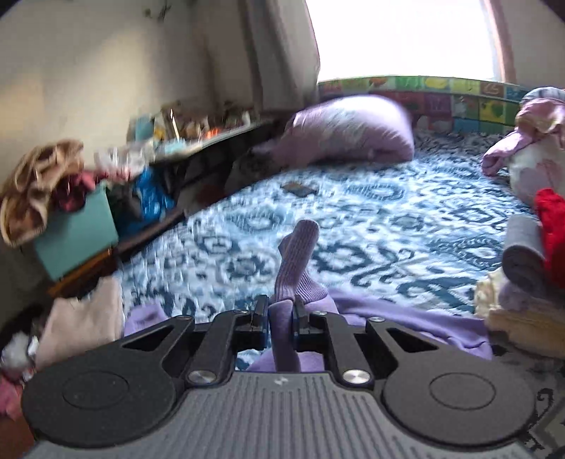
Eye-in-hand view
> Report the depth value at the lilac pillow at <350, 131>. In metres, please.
roughly 1.066 meters
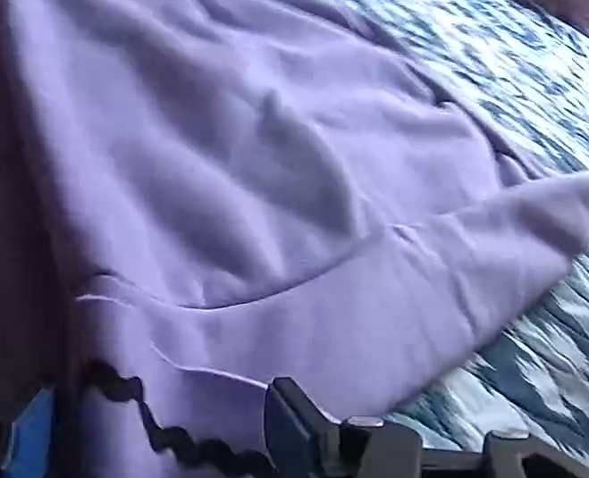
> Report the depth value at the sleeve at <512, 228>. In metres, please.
roughly 0.357 meters
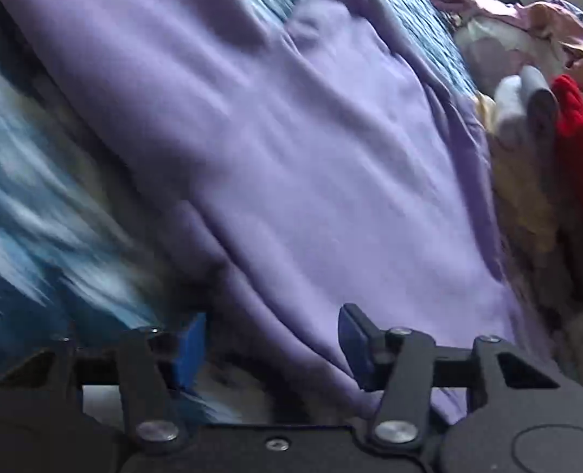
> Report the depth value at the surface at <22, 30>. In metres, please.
roughly 0.124 meters
